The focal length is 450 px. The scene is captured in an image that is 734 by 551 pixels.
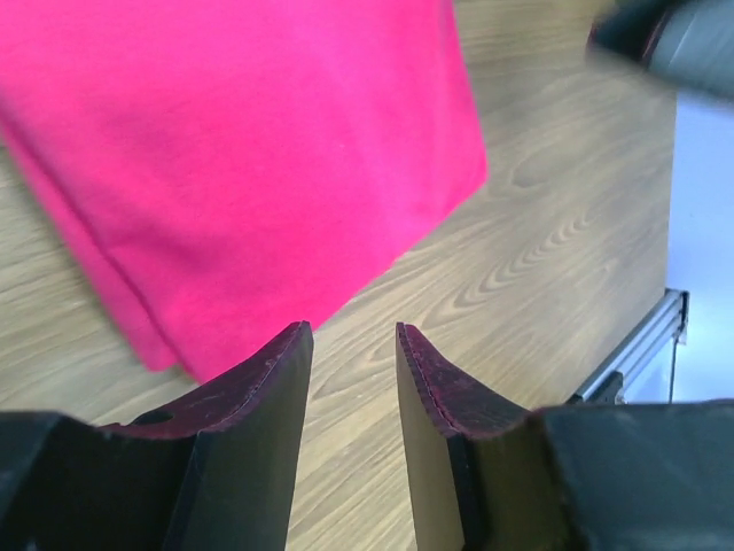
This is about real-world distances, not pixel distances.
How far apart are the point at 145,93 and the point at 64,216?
0.167ft

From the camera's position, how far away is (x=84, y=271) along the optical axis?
16.9 cm

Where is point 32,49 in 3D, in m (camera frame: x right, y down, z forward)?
(-0.101, -0.069, 0.133)

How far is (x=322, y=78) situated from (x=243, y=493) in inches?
6.96

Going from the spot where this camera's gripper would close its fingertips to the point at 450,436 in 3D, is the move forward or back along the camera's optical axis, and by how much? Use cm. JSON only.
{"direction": "back", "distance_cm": 9.3}

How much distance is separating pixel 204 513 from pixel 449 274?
26.7 centimetres

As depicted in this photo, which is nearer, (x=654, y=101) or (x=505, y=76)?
(x=505, y=76)

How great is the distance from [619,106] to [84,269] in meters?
0.488

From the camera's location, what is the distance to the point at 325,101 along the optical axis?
20.1 cm

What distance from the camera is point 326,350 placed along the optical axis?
0.254 metres

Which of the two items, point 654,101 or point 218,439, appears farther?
point 654,101

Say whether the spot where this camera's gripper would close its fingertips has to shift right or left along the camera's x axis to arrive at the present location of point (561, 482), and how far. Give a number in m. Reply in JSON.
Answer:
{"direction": "right", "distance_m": 0.020}

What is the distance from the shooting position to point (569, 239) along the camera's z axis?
1.394 ft

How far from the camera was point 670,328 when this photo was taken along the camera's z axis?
2.265ft

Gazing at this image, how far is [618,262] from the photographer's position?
51.7 cm

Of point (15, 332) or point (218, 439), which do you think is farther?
point (15, 332)

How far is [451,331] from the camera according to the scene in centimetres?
32.8

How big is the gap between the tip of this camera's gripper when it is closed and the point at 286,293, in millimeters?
68

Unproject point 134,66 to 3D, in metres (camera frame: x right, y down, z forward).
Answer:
(-0.080, -0.074, 0.151)

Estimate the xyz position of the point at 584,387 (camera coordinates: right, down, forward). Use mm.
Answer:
(247, 121, 514)

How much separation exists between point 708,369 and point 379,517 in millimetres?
672

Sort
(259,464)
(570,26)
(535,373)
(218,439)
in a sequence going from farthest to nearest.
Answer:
(535,373), (570,26), (259,464), (218,439)

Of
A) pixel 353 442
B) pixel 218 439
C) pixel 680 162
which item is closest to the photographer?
pixel 218 439

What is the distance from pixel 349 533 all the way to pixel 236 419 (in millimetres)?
263

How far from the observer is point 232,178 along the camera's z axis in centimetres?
18.0

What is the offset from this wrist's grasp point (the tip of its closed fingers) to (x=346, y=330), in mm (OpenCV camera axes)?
(-8, 12, 112)

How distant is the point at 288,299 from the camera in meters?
0.209
